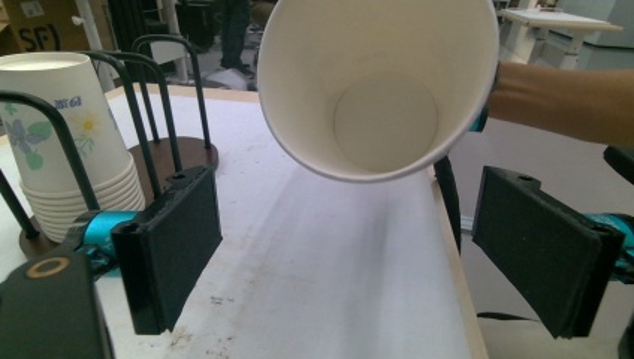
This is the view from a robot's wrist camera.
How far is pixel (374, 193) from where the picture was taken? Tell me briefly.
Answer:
The distance between the lens and pixel (374, 193) is 0.336 m.
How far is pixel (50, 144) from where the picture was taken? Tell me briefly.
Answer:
The distance between the lens and pixel (50, 144) is 0.201 m.
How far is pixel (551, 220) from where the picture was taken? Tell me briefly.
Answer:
The distance between the lens and pixel (551, 220) is 0.073 m.
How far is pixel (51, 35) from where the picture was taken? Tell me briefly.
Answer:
The distance between the lens and pixel (51, 35) is 1.882 m.
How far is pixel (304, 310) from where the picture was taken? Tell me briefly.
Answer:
The distance between the lens and pixel (304, 310) is 0.213 m.
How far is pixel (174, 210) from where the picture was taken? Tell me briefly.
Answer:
The distance between the lens and pixel (174, 210) is 0.077 m.
